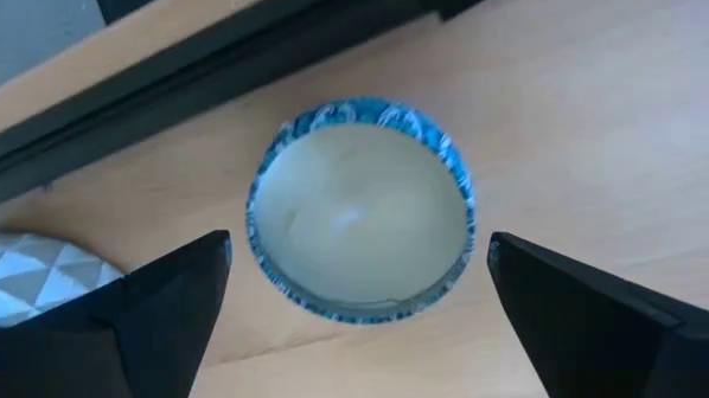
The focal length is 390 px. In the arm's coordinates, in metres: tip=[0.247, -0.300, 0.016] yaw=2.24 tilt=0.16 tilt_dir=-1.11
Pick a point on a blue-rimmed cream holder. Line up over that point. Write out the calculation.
Blue-rimmed cream holder: pixel (359, 213)
Spot straight below the gripper: (364, 248)
Error right in the image ≈ -0.002 m
Error up in the image ≈ 0.012 m
Image right, in the arm's axes = (cos(yaw), sin(yaw)) = (cos(2.24), sin(2.24)) = (-0.620, 0.784)
Image up, in the arm's axes = (-sin(yaw), cos(yaw)) = (-0.784, -0.620)
Move = error right · image right + error up · image up = -0.002 · (-0.620, 0.784) + 0.012 · (-0.784, -0.620) = (-0.008, -0.009) m
New position = tip + move = (0.247, -0.300) + (-0.008, -0.009) = (0.239, -0.309) m
Length of the move = √((-0.008)² + (-0.009)²) = 0.012 m
Lined up before moving (within 0.02 m)? 0.012 < 0.02, so yes
